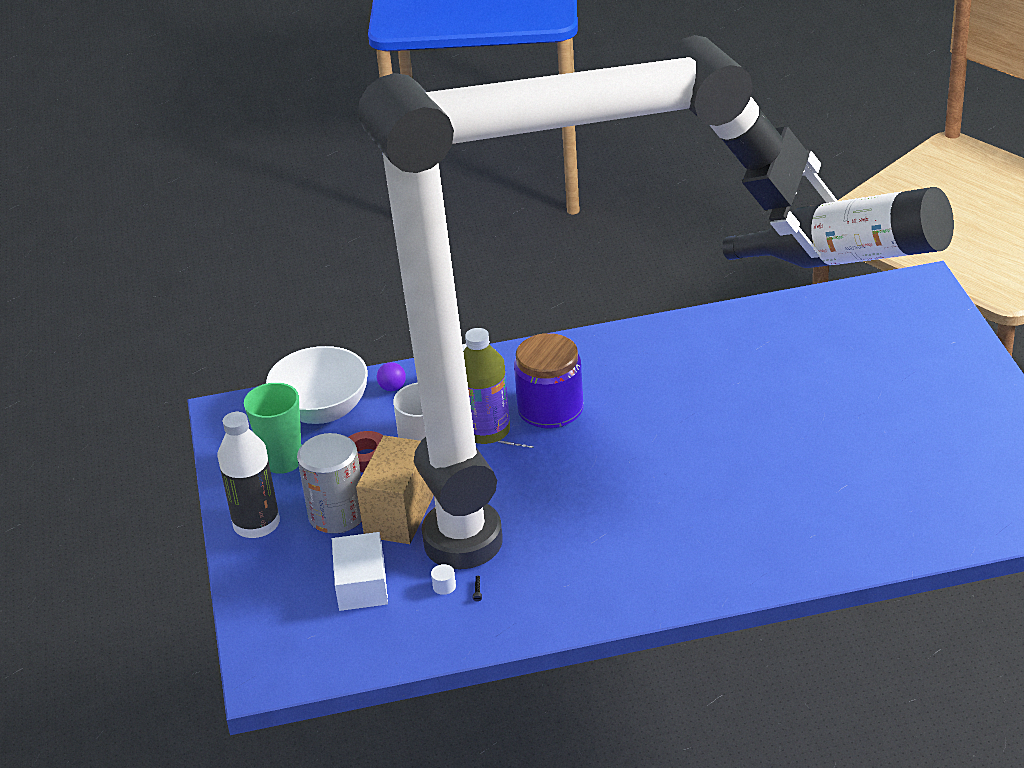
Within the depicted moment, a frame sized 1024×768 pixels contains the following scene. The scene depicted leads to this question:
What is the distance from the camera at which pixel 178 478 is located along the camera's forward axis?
3.535 m

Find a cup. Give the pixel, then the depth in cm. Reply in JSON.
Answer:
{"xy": [276, 423], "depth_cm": 237.6}

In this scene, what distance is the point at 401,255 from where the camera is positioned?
2.017 meters

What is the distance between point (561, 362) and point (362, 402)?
0.986 feet

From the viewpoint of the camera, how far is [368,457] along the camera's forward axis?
95.46 inches

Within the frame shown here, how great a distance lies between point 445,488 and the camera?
2.191 meters

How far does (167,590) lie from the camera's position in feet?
10.828

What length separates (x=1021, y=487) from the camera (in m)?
2.325

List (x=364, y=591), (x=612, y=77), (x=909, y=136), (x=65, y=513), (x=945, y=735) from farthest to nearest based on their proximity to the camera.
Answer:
(x=909, y=136), (x=65, y=513), (x=945, y=735), (x=364, y=591), (x=612, y=77)

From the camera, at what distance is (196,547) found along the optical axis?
3.382 m

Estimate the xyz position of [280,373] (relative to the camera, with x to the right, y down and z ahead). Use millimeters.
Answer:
(-316, -14, 2542)

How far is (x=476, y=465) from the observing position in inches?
86.30

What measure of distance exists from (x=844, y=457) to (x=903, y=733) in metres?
0.737

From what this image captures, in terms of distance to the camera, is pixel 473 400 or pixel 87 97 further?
pixel 87 97

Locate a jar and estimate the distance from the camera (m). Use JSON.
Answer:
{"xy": [548, 380], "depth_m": 2.421}

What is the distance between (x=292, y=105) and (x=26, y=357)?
108.0 cm

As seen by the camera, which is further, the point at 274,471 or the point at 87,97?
the point at 87,97

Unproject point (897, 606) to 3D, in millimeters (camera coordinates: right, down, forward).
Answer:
(652, 377, 3151)

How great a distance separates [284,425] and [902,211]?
0.817m
